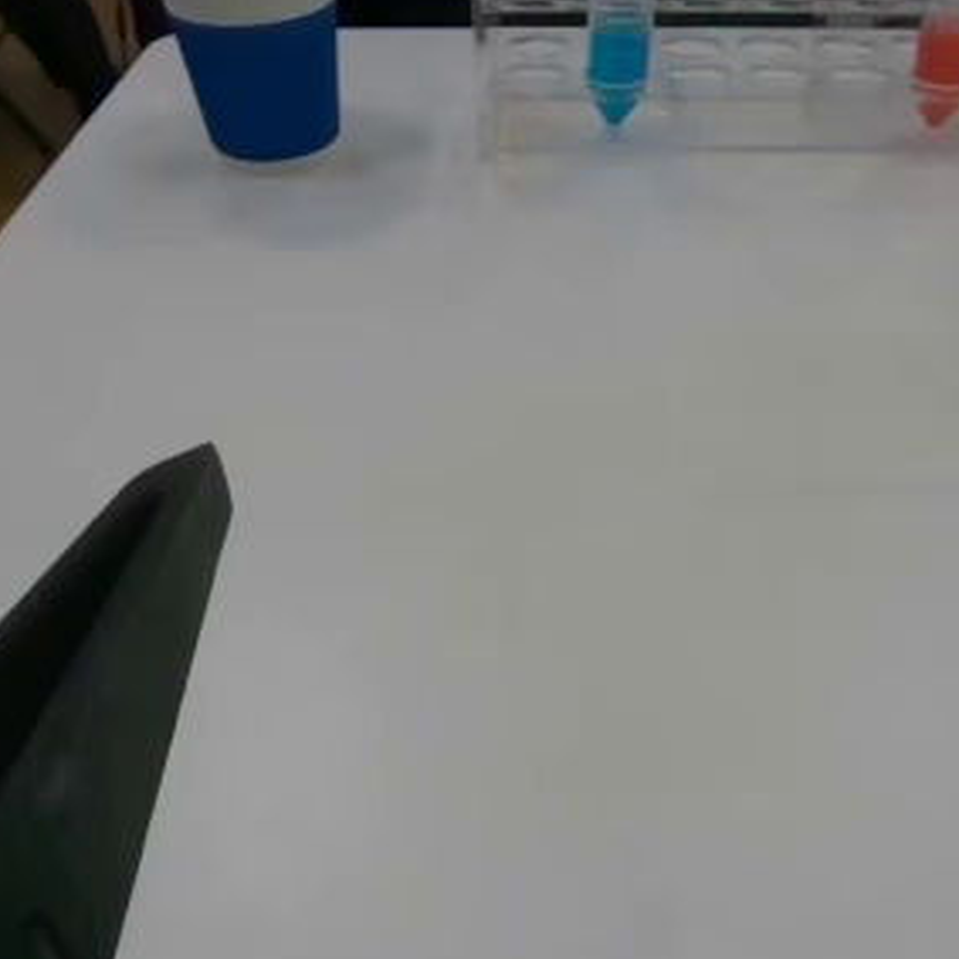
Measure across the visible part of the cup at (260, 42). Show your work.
Physical size ≈ 6.2 cm
Endpoints: (180, 45), (332, 41)
Size in the image = √((332 − 180)² + (45 − 41)²) = 152 px
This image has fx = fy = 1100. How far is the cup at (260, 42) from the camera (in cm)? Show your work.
Depth = focal length × physical size ÷ size in the image = 1100 × 6.2 ÷ 152 = 44.9 cm
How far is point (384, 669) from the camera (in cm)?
28.4
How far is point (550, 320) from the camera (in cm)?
40.0
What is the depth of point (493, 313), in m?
0.404
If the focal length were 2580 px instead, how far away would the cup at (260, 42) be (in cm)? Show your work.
Depth = focal length × physical size ÷ size in the image = 2580 × 6.2 ÷ 152 = 105.2 cm
